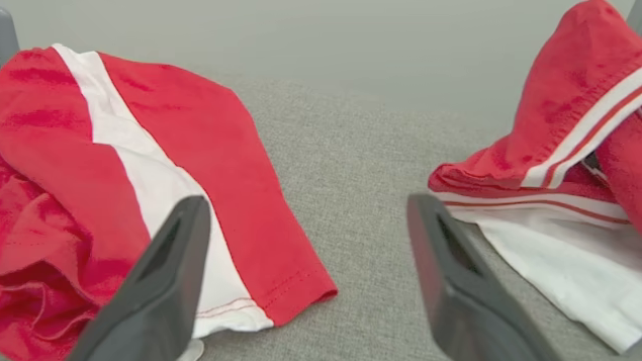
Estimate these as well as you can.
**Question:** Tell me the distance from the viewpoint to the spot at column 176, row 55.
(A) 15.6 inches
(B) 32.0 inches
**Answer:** B

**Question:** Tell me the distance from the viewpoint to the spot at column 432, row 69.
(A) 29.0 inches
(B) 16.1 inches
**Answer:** A

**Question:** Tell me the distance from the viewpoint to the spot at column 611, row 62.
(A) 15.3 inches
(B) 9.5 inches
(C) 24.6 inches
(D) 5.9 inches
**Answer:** B

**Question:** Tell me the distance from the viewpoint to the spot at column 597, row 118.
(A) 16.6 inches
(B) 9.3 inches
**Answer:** B

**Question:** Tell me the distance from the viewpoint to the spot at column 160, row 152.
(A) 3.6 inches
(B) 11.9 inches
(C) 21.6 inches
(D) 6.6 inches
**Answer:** B

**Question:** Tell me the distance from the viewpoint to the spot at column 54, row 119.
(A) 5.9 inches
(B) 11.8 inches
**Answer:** B

